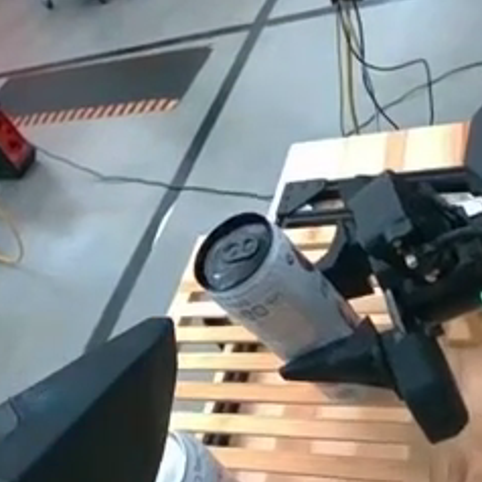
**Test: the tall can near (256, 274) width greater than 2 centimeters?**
yep

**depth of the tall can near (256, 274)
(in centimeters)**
37.5

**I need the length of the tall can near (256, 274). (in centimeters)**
9.7

